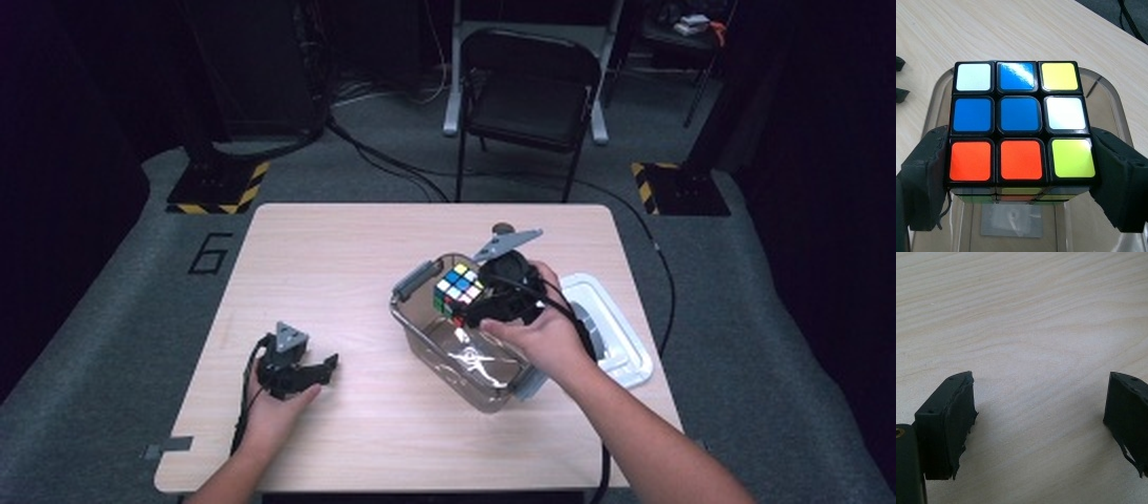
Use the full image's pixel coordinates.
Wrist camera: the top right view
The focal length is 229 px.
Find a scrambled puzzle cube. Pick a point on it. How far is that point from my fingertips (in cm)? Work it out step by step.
Where the fingertips would meet: pixel (1014, 139), depth: about 11.2 cm
Scrambled puzzle cube: pixel (1021, 126), depth: about 9.0 cm
Forward = object depth - fingertip depth = 9.0 - 11.2 = -2.2 cm
Right of the fingertips: about 0.1 cm
Down from the fingertips: about -0.6 cm
Total distance = sqrt(forward^2 + right^2 + down^2) = sqrt((-2.2)^2 + 0.1^2 + (-0.6)^2) = 2.3 cm
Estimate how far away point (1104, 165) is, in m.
0.079
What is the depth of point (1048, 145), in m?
0.086
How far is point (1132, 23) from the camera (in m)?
1.358
